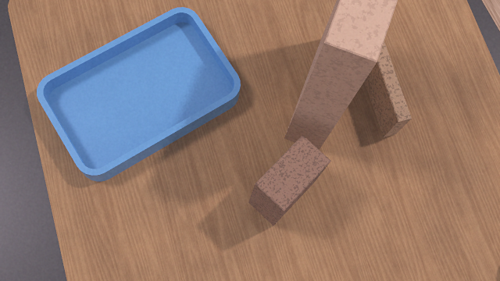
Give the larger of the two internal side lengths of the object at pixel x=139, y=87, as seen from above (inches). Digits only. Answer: 6
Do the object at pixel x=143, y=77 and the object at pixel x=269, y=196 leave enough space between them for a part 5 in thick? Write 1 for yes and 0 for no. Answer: 0
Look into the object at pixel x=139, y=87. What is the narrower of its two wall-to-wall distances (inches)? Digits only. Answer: 4
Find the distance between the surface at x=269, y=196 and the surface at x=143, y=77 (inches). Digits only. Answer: 7
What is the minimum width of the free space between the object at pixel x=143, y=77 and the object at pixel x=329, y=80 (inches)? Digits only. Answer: 2
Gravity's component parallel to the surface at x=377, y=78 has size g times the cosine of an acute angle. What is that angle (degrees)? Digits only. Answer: 0
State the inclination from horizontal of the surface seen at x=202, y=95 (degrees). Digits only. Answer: 0
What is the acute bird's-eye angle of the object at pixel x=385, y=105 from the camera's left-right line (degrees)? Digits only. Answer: 75
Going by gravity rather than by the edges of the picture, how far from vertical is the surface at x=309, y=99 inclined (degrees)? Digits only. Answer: 0
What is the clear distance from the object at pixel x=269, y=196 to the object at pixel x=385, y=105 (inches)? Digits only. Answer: 3
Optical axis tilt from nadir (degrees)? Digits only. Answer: 17
